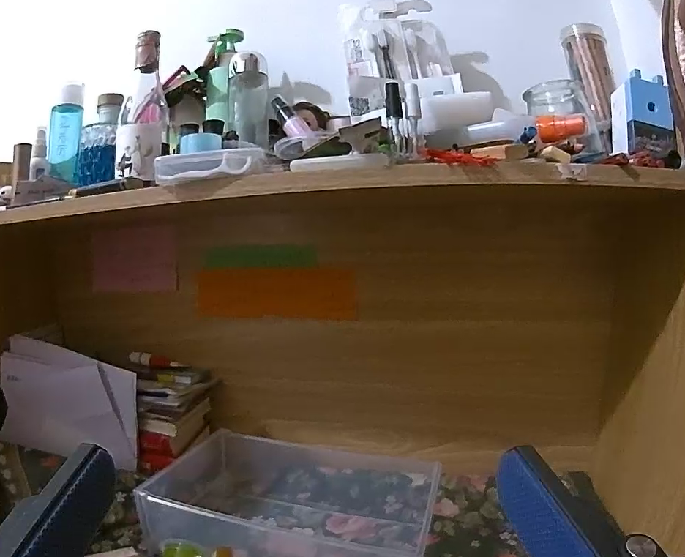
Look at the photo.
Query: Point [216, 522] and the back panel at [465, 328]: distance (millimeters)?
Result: Just about 340 mm.
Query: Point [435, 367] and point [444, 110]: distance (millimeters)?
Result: Just about 301 mm.
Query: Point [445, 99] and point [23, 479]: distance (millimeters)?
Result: Just about 572 mm.
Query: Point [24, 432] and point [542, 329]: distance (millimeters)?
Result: Just about 651 mm.
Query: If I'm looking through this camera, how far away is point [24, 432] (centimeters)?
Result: I'd estimate 44.4 cm.
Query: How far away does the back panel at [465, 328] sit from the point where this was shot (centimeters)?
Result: That's 51.0 cm.
